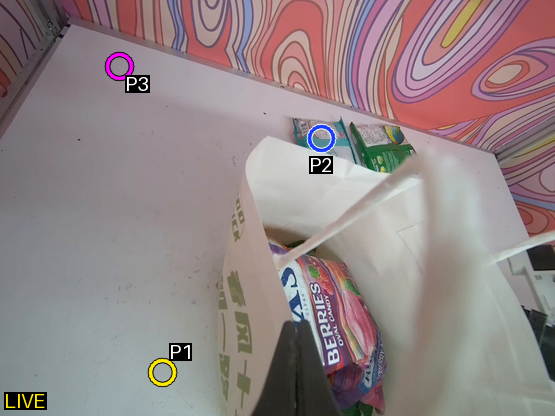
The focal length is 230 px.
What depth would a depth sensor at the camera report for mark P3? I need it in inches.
17.0 inches

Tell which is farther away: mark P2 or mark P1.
mark P2

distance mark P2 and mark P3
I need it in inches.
15.3 inches

